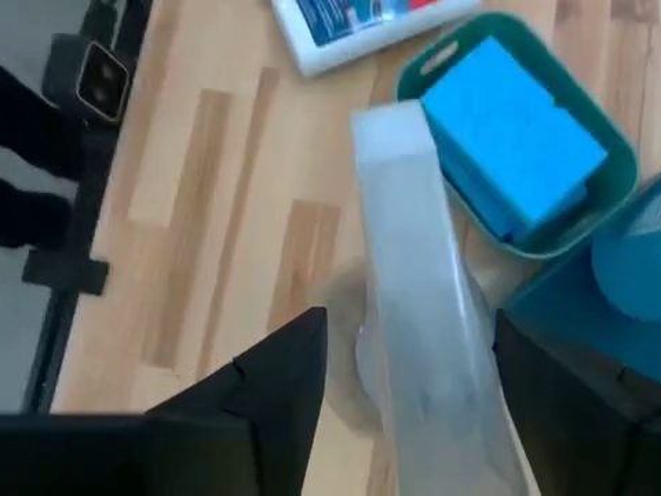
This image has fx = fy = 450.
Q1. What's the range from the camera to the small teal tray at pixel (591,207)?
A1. The small teal tray at pixel (591,207) sits about 295 millimeters away.

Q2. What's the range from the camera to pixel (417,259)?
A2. Pixel (417,259) sits about 85 millimeters away.

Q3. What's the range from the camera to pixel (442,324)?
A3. Pixel (442,324) sits about 83 millimeters away.

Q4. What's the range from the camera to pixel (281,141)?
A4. Pixel (281,141) sits about 348 millimeters away.

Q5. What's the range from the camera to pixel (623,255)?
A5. Pixel (623,255) sits about 270 millimeters away.

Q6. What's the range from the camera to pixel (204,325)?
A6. Pixel (204,325) sits about 335 millimeters away.

